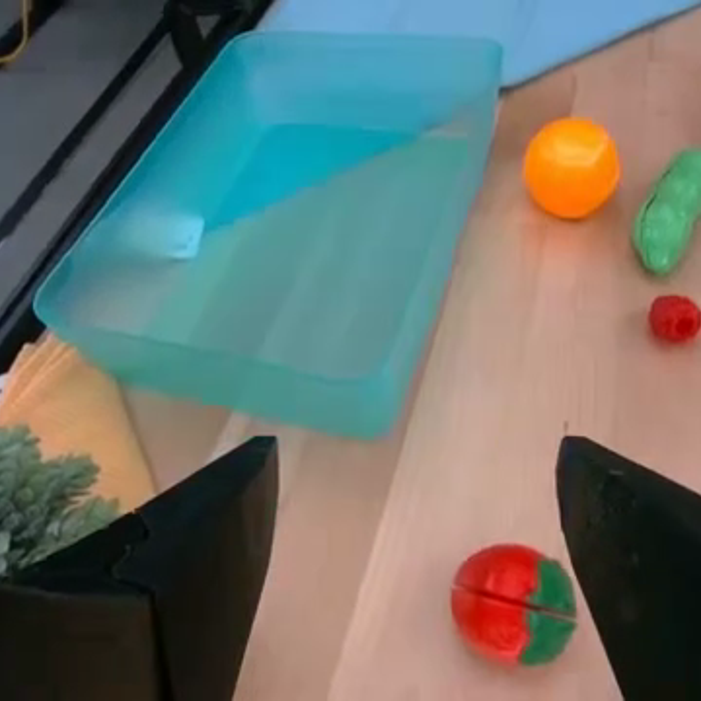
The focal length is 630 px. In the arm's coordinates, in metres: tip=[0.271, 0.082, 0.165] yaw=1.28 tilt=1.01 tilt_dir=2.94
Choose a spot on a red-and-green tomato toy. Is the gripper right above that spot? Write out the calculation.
Red-and-green tomato toy: at (513, 602)
Going straight down, the gripper lands at: (460, 676)
Offset right in the image ≈ 0.022 m
Offset up in the image ≈ 0.017 m
Image right, in the arm's axes = (cos(yaw), sin(yaw)) = (cos(1.28), sin(1.28)) = (0.287, 0.958)
Image up, in the arm's axes = (-sin(yaw), cos(yaw)) = (-0.958, 0.287)
Move = offset right × image right + offset up × image up = 0.022 × (0.287, 0.958) + 0.017 × (-0.958, 0.287) = (-0.010, 0.026) m
New position = tip + move = (0.271, 0.082) + (-0.010, 0.026) = (0.261, 0.108) m
Length of the move = √((-0.010)² + 0.026²) = 0.028 m
Lined up (within 0.02 m)? 0.028 ≥ 0.02, so no
